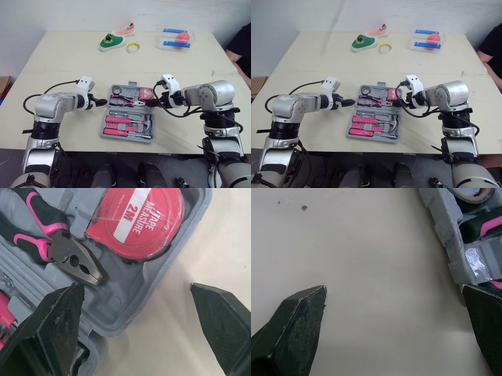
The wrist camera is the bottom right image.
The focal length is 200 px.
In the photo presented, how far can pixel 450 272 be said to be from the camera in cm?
10.5

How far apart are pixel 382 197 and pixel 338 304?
2.59 inches

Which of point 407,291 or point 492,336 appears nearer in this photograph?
point 492,336

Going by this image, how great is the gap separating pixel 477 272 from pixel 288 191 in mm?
112

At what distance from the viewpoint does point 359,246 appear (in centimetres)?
10.8

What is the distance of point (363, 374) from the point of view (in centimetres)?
9.7

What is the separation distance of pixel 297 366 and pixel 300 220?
75 mm

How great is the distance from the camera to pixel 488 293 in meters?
0.074

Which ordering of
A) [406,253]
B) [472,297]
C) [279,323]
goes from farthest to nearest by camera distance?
[406,253], [472,297], [279,323]

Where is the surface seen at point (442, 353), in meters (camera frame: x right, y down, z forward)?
(0.035, 0.039, 0.103)

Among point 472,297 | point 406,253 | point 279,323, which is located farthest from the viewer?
point 406,253

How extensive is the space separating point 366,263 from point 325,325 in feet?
0.126

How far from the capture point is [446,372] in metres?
0.102

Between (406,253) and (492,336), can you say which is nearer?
(492,336)

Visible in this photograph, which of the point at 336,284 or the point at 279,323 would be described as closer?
the point at 279,323

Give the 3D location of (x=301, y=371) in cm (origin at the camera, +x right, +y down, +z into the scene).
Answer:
(-2.7, 3.2, 7.1)

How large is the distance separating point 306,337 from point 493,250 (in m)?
0.108

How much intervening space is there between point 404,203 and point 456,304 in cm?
6.6

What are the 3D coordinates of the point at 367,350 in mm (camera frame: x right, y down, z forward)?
(-5, 35, 99)

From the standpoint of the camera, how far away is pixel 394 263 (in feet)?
0.354

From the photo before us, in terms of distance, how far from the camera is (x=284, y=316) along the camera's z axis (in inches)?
2.62

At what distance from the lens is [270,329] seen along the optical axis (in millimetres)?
63

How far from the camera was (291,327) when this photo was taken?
0.212ft
